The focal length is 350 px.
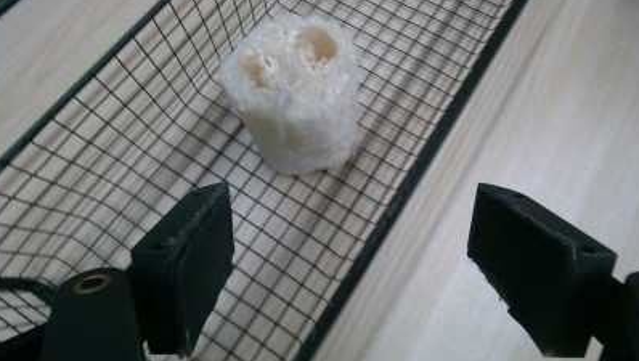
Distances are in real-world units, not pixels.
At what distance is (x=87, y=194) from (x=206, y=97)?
0.313ft

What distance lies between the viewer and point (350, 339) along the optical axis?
0.192m

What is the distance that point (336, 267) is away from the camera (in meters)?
0.204

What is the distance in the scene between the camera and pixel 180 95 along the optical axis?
0.235m

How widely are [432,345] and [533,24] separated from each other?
239 millimetres

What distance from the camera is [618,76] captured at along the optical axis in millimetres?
246

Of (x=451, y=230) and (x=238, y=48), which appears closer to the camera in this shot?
(x=238, y=48)

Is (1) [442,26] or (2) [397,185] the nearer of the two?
(2) [397,185]

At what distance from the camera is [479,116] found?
23.5 centimetres

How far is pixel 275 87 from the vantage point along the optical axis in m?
0.143

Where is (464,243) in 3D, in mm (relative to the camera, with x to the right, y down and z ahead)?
(88, 38, 210)

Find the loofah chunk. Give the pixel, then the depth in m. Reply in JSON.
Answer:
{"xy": [296, 90], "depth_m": 0.141}

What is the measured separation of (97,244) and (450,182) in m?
0.219

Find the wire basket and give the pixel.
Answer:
(429, 141)

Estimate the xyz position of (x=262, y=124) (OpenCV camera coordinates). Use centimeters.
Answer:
(-2.4, -2.4, 14.8)

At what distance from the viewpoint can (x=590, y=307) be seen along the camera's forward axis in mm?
66

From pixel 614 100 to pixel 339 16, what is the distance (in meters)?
0.202

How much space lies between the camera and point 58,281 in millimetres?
198

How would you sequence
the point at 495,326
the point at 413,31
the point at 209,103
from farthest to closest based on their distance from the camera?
the point at 413,31 > the point at 209,103 > the point at 495,326
